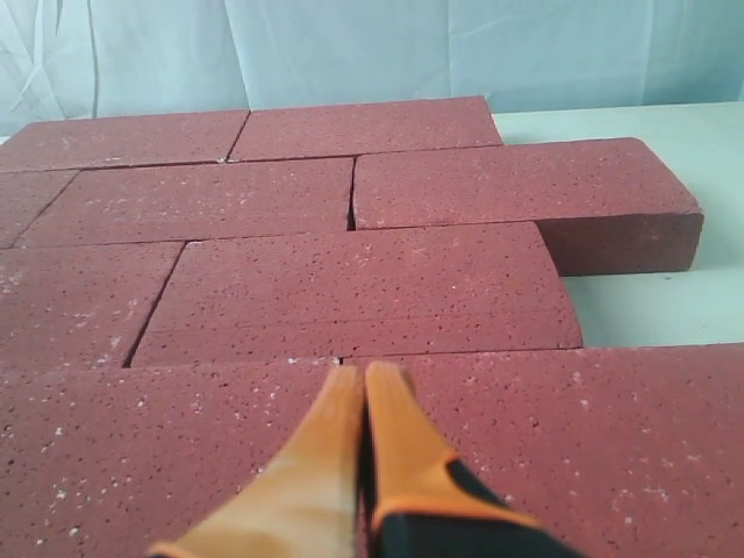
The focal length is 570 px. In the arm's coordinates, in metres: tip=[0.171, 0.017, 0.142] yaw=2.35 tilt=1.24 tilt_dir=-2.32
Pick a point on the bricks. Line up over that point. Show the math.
Bricks: pixel (350, 280)
Going straight down, the gripper lands: below the image
Gap right in the image ≈ -0.022 m
Gap up in the image ≈ 0.185 m
Image right, in the arm's axes = (cos(yaw), sin(yaw)) = (cos(2.35), sin(2.35)) = (-0.703, 0.711)
Image up, in the arm's axes = (-sin(yaw), cos(yaw)) = (-0.711, -0.703)
Move = gap right * image right + gap up * image up = -0.022 * (-0.703, 0.711) + 0.185 * (-0.711, -0.703) = (-0.116, -0.146) m
Goal = tip + move = (0.171, 0.017) + (-0.116, -0.146) = (0.055, -0.129) m
Length of the move = sqrt((-0.116)^2 + (-0.146)^2) = 0.186 m
Lined up before the move (within 0.02 m)? 0.186 >= 0.02, so no
